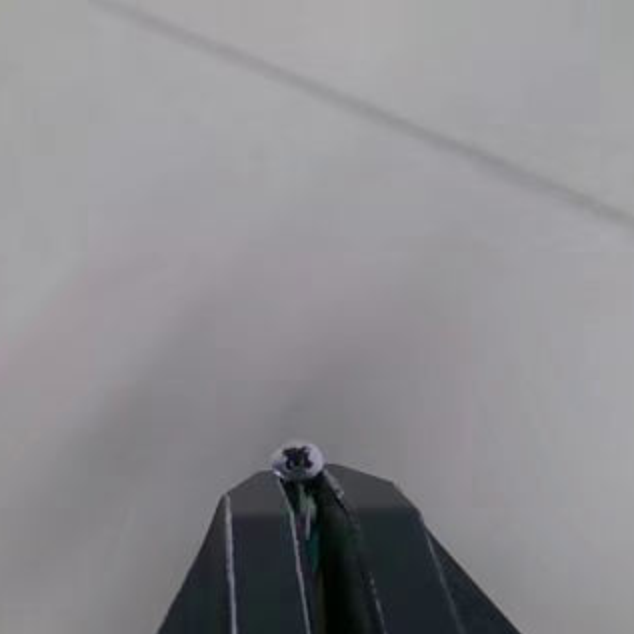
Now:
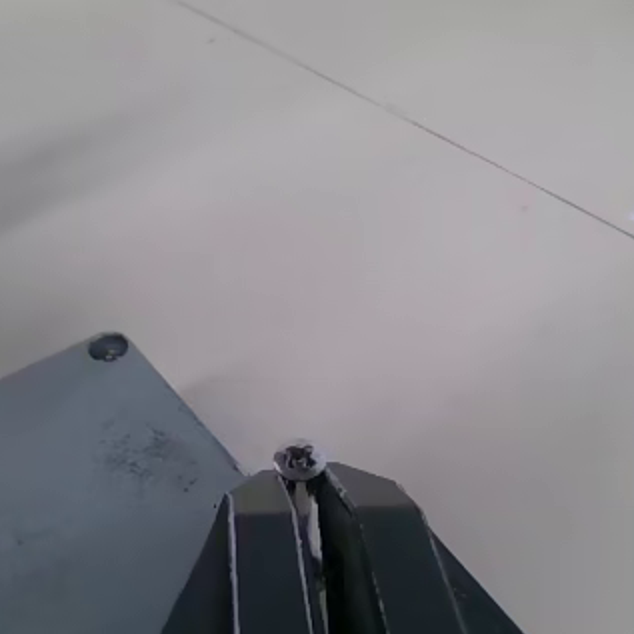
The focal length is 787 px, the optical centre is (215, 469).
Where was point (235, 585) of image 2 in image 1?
on the gripper
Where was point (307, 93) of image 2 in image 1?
out of view
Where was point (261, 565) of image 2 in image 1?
on the gripper
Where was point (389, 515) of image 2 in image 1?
on the gripper
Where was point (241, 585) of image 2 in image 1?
on the gripper
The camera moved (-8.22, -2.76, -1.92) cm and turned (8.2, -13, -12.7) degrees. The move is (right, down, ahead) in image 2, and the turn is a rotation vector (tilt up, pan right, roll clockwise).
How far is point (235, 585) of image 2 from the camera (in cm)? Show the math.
Match in image 1: it moves with the camera, so can't triangulate
Depth ≈ 7.1 cm
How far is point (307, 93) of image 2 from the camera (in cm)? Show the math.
Match in image 1: out of view, so can't triangulate
Depth ≈ 31.9 cm
